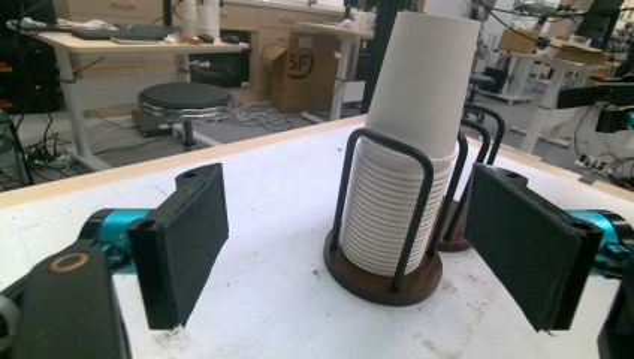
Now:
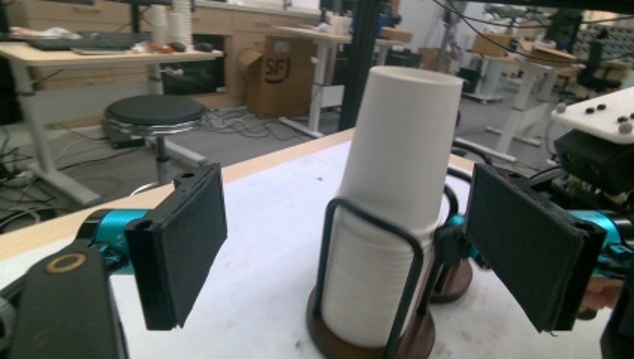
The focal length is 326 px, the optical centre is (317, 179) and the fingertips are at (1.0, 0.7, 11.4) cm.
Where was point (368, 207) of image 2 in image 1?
[388, 135]
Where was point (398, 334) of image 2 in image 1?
[405, 263]
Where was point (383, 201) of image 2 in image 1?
[403, 130]
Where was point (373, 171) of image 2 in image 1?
[395, 104]
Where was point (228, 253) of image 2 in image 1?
[253, 201]
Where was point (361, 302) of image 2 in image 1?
[374, 231]
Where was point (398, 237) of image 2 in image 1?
[415, 159]
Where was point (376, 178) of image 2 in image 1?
[397, 110]
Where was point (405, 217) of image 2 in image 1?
[423, 145]
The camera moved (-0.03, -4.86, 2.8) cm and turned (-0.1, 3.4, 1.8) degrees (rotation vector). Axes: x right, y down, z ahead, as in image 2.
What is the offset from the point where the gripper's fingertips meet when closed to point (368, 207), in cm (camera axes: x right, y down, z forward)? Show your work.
In image 1: (388, 135)
Lens distortion: small
Without the rotation = (388, 135) rotated by (0.1, -3.4, -1.8) degrees = (367, 133)
Parallax in y = 133 − 207 = -74 px
Pixels from centre = 133 − 179 = -46 px
Depth = (focal length × move down − pixels from centre × move ahead) / parallax = (326 × (-4.86) − (-46) × 2.8) / (-74) = (-1584.36 − (-128.8)) / (-74) = -1455.56 / (-74) = 19.7 cm
Right of the camera = (x − centre x) × depth / focal length = (368 − 317) × 19.7 / 326 = 3.1 cm
Down from the camera = (y − centre y) × depth / focal length = (207 − 179) × 19.7 / 326 = 1.7 cm
From the fingertips = (right, down, depth) − fingertips = (3.1, 1.7, 19.7) − (1.0, 0.7, 11.4) = (2.1, 1.0, 8.3) cm
Between the fingers? no
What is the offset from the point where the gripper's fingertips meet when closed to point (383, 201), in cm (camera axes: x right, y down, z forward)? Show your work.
In image 1: (403, 130)
Lens distortion: small
Without the rotation = (403, 130) rotated by (0.1, -3.4, -1.8) degrees = (381, 128)
Parallax in y = 128 − 201 = -73 px
Pixels from centre = 128 − 179 = -51 px
Depth = (focal length × move down − pixels from centre × move ahead) / parallax = (326 × (-4.86) − (-51) × 2.8) / (-73) = (-1584.36 − (-142.8)) / (-73) = -1441.56 / (-73) = 19.7 cm
Right of the camera = (x − centre x) × depth / focal length = (383 − 317) × 19.7 / 326 = 4.0 cm
Down from the camera = (y − centre y) × depth / focal length = (201 − 179) × 19.7 / 326 = 1.3 cm
From the fingertips = (right, down, depth) − fingertips = (4.0, 1.3, 19.7) − (1.0, 0.7, 11.4) = (3.0, 0.6, 8.3) cm
Between the fingers? no
